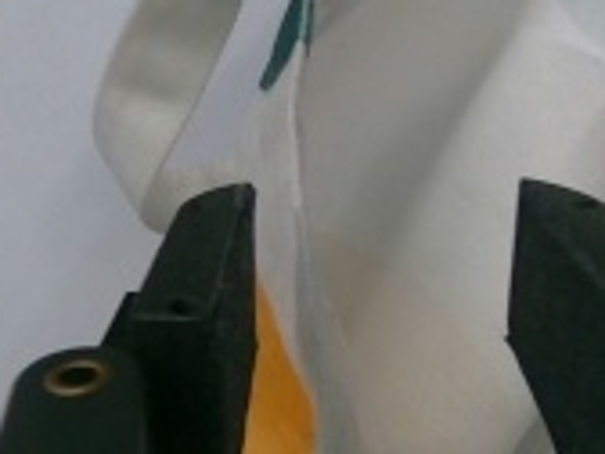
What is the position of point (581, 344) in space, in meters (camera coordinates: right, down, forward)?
(0.030, 0.012, 0.083)

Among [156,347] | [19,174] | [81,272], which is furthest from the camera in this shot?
[19,174]

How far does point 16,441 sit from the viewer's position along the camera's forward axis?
62 millimetres

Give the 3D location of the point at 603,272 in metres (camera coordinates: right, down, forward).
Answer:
(0.031, 0.005, 0.080)

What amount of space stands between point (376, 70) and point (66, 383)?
0.449 feet

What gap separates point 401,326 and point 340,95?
0.187 ft

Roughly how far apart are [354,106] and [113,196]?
0.12 metres

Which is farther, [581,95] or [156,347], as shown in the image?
[581,95]

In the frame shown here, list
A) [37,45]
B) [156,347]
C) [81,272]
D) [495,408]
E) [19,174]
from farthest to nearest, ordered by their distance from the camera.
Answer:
[37,45], [19,174], [81,272], [495,408], [156,347]

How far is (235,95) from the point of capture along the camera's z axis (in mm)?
283

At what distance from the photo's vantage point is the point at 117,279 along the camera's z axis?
0.26 meters

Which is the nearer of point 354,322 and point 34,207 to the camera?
point 354,322

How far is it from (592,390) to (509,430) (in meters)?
0.11

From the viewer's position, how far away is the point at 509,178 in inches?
7.79

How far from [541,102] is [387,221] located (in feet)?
0.17

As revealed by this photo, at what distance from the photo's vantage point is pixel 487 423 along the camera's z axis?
183 mm

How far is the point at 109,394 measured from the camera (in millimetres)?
68

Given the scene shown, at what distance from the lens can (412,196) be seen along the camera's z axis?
195 millimetres

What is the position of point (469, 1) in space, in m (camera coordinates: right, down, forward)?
(0.044, -0.059, 0.202)

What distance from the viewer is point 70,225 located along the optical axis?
27.6 cm

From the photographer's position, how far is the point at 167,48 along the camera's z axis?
0.20 metres

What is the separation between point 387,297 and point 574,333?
0.10 m

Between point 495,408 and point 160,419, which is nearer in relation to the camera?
point 160,419
